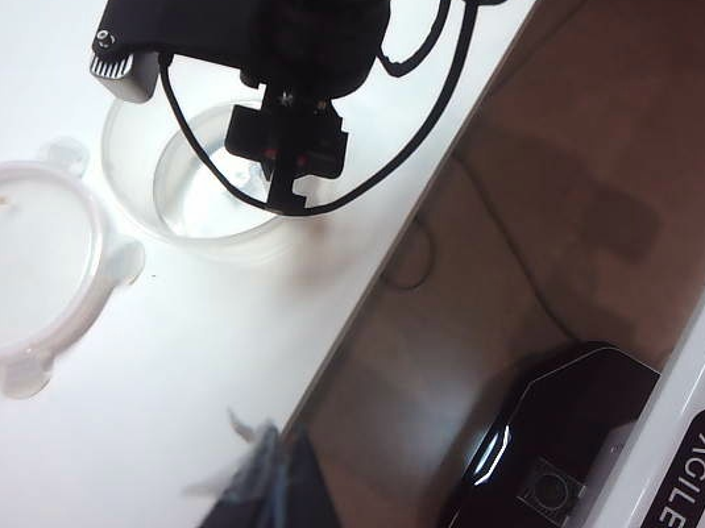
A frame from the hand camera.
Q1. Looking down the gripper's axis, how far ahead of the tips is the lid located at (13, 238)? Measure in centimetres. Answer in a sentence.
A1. The forward offset of the lid located at (13, 238) from the gripper's fingertips along the gripper's pointing direction is 33.0 cm.

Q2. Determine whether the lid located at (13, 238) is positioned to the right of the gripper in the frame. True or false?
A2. False

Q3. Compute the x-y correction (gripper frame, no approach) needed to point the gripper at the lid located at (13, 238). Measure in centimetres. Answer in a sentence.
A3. The gripper should go 25.0 cm to the left and 16.3 cm down.

